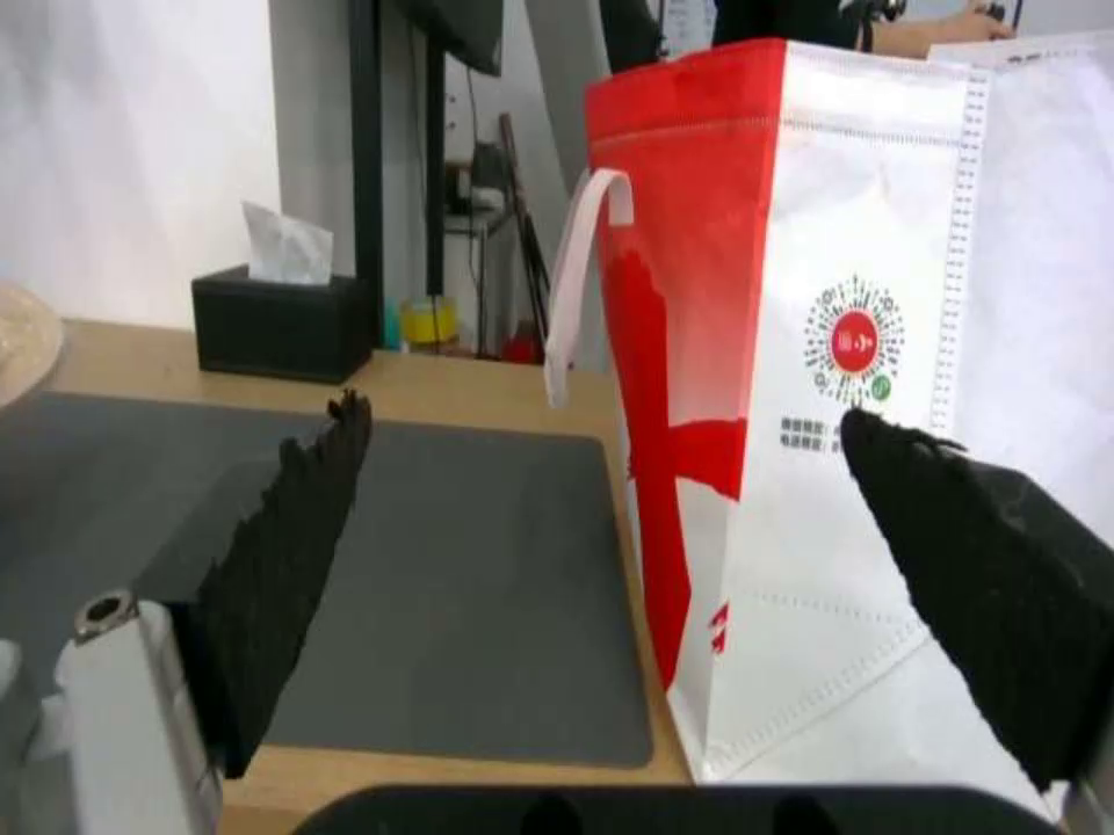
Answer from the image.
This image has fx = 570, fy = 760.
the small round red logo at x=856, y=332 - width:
0.8 inches.
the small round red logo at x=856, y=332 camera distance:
10.2 inches.
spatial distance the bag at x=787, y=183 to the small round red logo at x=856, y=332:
2.4 inches.
